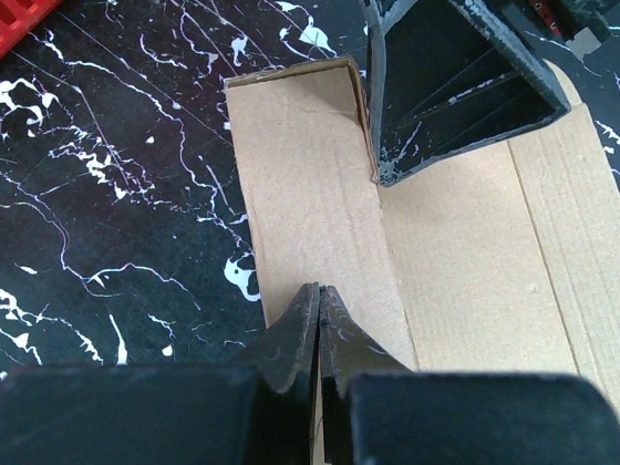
the surface at column 217, row 102 depth estimate: 10.6 in
lens-to-surface at column 550, row 360 distance: 8.6 in
lens-to-surface at column 249, row 150 distance: 6.5 in
the surface at column 274, row 47–the surface at column 448, row 96 distance: 6.5 in
camera range to the surface at column 448, row 96: 5.8 in
the surface at column 274, row 47 depth value: 10.9 in
estimated depth of the surface at column 512, row 168: 9.8 in
camera depth of the surface at column 200, row 241: 9.9 in
